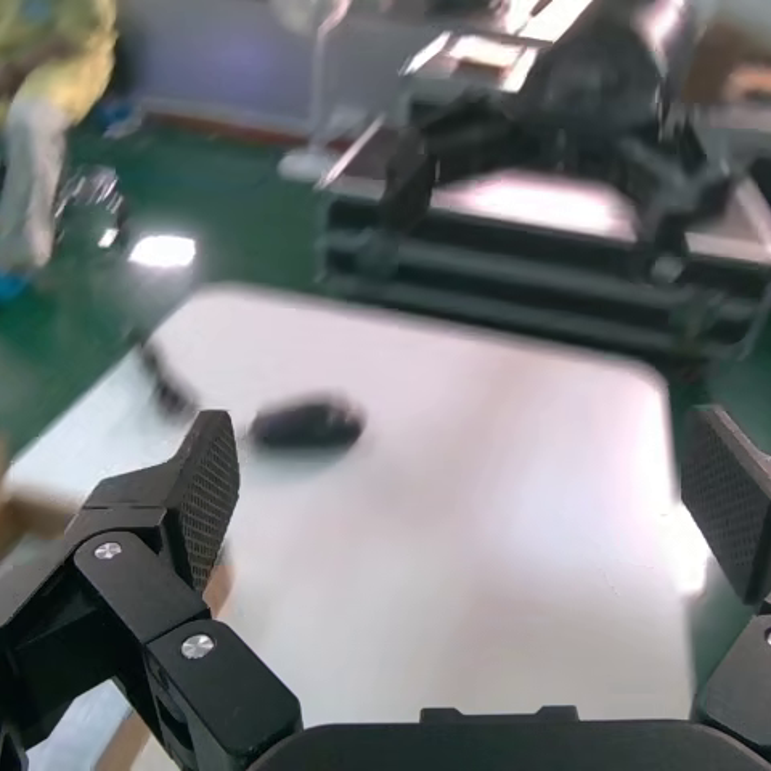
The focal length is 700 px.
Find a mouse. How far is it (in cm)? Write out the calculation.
Position in the image: (314, 424)
Opposite edges: (252, 423), (363, 423)
Size in the image = 363 - 252 = 111 px
True size ≈ 10.5 cm
Distance from the camera = focal length × true size / size in the image = 700 × 10.5 / 111 = 66.2 cm
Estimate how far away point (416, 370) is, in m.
0.776
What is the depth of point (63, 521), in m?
0.522
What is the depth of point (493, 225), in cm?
188.1
